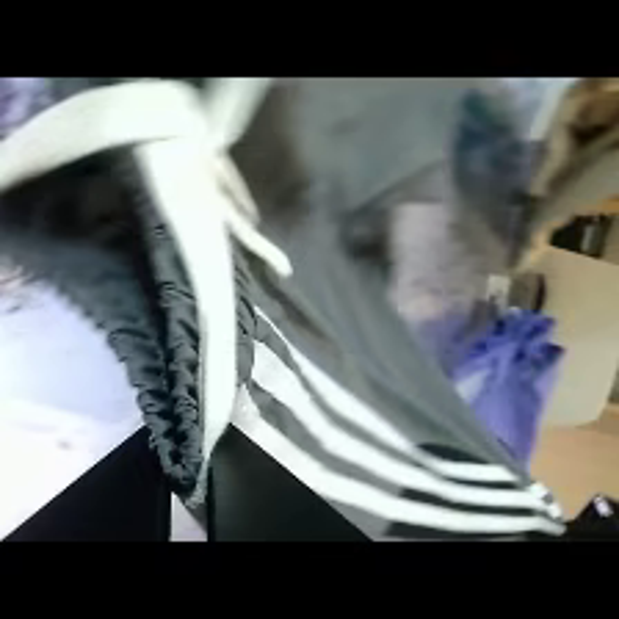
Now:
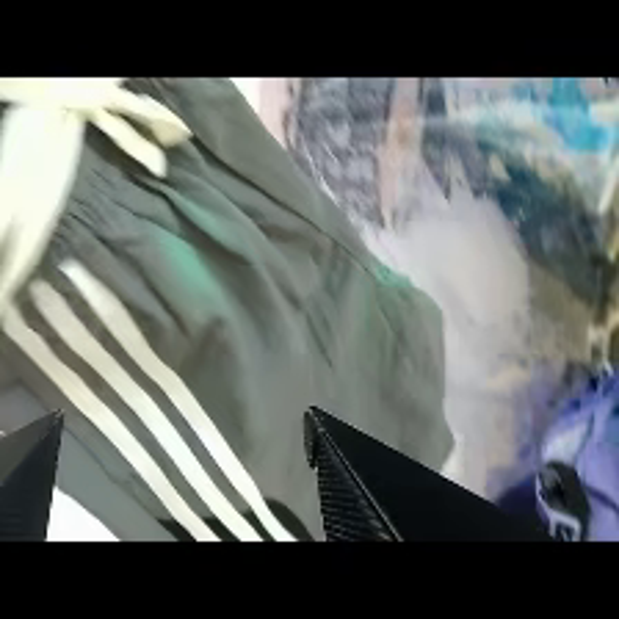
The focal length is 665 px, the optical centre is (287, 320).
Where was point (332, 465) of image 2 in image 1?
on the gripper
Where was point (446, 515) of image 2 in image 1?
on the gripper
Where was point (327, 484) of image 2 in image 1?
on the gripper
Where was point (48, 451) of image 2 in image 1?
on the gripper
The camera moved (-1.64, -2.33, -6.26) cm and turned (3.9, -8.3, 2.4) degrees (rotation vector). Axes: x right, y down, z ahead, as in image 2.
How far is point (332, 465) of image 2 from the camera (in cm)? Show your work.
In image 1: it moves with the camera, so can't triangulate
Depth ≈ 14.2 cm
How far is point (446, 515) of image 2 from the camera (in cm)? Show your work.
In image 1: it moves with the camera, so can't triangulate
Depth ≈ 10.8 cm
